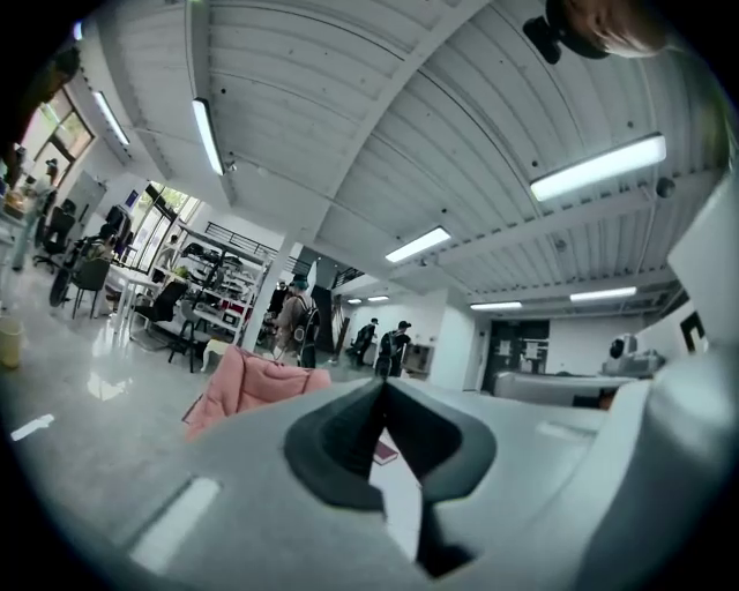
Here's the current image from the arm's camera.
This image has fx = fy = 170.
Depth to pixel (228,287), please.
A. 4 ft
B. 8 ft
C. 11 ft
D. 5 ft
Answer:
B. 8 ft
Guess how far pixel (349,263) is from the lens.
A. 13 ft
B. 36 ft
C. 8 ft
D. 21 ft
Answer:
A. 13 ft
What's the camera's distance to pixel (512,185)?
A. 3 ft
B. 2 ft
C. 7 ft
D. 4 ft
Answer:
D. 4 ft
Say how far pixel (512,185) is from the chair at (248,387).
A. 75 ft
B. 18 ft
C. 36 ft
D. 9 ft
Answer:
D. 9 ft
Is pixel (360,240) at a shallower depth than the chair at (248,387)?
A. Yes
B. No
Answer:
B. No
